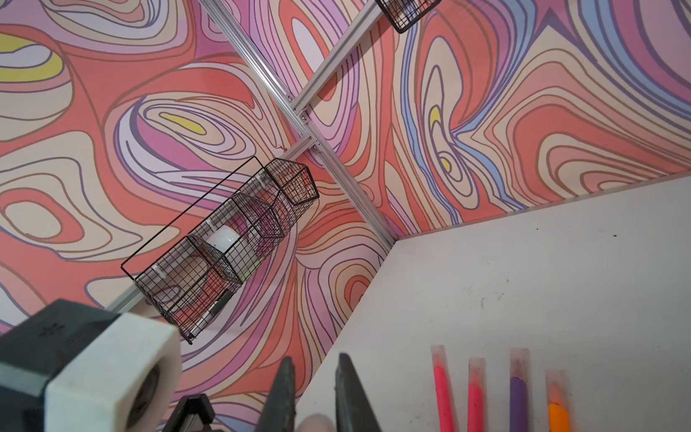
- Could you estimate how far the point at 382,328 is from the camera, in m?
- 0.573 m.
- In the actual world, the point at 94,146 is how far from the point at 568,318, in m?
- 0.813 m.
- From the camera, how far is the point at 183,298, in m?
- 0.523 m.
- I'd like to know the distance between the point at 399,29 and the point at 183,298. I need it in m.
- 0.564 m.
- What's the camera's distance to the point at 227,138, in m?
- 0.661 m.
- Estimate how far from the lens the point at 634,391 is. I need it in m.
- 0.290 m.
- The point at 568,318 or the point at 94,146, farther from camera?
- The point at 94,146.
